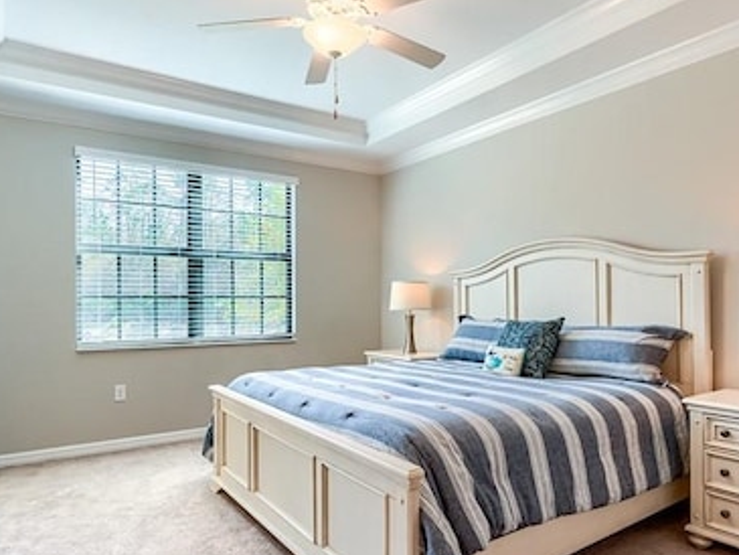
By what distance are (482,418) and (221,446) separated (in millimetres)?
1797

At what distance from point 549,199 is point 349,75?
167 cm

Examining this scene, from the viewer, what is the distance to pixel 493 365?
332 cm

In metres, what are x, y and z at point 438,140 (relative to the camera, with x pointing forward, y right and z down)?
(4.88, 0.62, -1.20)

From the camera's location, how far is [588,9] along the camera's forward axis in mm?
2933

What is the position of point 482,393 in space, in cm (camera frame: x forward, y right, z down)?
(250, 53, 54)

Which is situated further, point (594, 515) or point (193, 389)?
point (193, 389)

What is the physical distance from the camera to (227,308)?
4889 millimetres

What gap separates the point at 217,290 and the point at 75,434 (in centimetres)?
155

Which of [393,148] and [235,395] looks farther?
[393,148]

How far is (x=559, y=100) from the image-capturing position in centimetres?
381

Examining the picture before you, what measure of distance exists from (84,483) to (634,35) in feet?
13.7

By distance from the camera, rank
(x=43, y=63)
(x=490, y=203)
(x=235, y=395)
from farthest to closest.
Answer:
1. (x=490, y=203)
2. (x=43, y=63)
3. (x=235, y=395)

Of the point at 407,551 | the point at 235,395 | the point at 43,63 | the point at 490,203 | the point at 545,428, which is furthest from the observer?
the point at 490,203

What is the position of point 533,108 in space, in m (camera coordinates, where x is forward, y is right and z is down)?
(3.99, 1.20, -1.22)

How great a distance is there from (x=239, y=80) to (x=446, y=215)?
2031mm

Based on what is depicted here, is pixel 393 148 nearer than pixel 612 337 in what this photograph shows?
No

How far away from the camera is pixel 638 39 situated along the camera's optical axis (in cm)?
299

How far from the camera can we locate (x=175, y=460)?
12.9 ft

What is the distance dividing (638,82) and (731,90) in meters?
0.55

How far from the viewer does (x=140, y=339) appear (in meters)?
4.45

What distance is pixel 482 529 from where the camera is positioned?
5.86 feet

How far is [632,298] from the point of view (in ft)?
10.9
